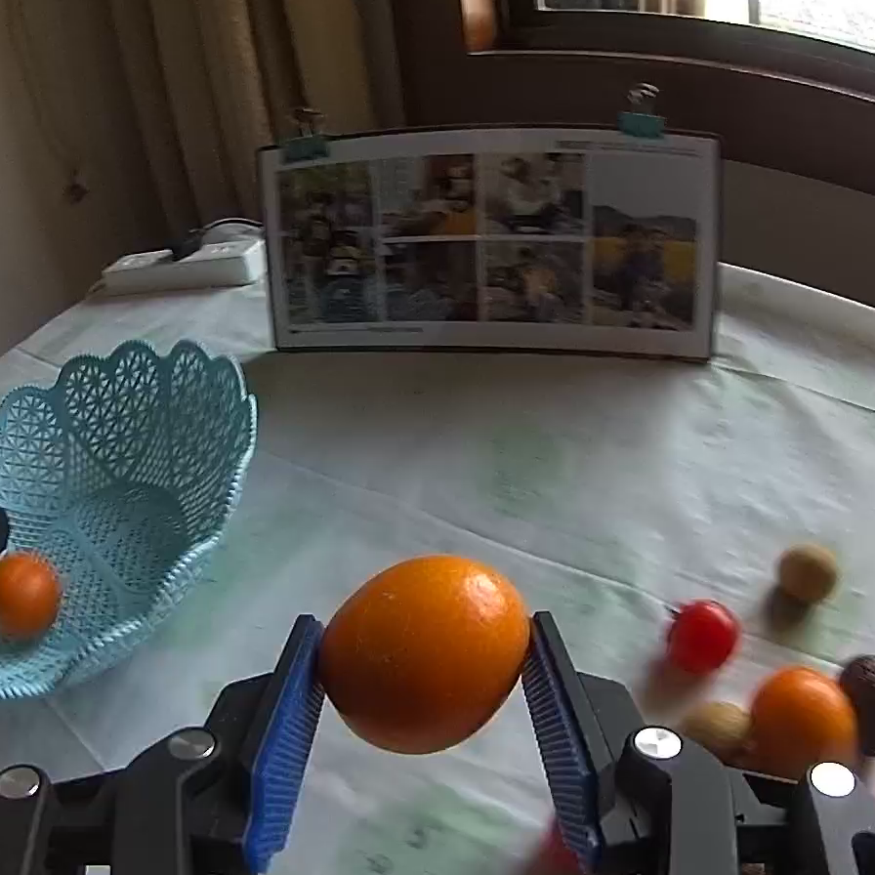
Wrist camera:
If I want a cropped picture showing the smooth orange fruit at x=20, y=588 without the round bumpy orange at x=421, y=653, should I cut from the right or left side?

Right

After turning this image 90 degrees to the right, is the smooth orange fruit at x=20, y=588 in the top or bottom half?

Top

